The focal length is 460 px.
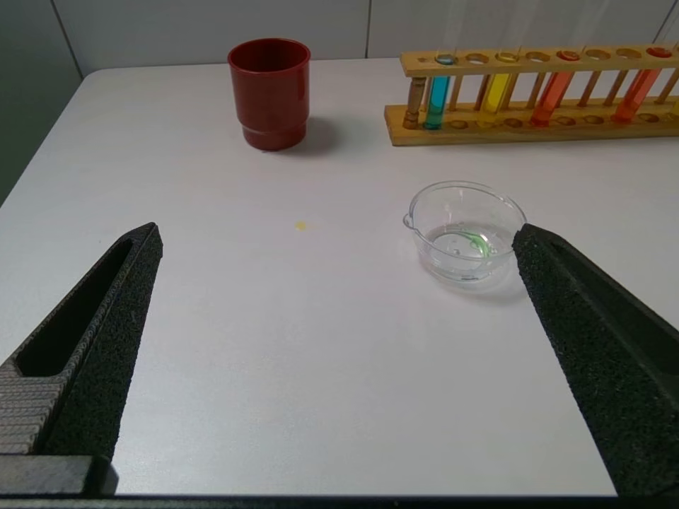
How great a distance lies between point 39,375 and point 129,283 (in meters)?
0.029

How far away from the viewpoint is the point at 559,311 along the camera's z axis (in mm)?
108

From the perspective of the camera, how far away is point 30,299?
0.338 metres

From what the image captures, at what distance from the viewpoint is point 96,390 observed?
0.264 feet

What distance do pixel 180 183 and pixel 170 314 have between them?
15.7 centimetres

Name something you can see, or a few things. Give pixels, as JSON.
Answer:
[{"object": "beaker", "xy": [419, 211]}]

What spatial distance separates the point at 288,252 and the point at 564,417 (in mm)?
227

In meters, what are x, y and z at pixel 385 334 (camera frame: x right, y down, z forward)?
(0.033, 0.058, 0.333)

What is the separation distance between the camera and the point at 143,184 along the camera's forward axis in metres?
0.433

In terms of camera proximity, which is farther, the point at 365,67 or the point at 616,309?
the point at 365,67

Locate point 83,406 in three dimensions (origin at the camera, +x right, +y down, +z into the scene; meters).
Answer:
(-0.045, 0.026, 0.076)

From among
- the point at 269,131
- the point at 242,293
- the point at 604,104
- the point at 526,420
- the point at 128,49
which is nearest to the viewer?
the point at 526,420

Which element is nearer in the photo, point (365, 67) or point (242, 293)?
point (242, 293)

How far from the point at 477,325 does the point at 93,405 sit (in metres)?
0.300

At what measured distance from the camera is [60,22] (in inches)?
22.26

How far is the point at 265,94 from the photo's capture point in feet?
1.415

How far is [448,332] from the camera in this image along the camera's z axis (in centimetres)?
33.6

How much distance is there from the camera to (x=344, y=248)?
387 mm
